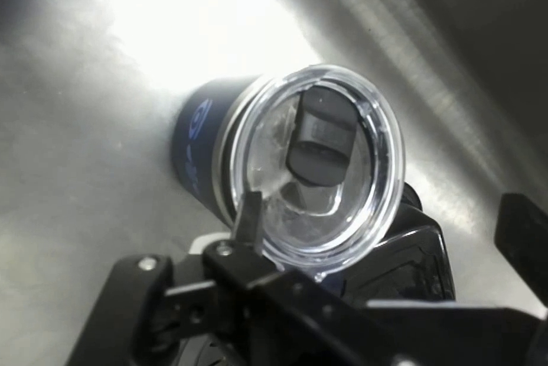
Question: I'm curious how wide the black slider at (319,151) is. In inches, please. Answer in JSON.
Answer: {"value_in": 1.1}

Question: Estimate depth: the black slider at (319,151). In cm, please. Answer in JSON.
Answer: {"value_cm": 18.2}

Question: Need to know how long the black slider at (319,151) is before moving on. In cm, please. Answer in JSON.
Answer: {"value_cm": 4.1}

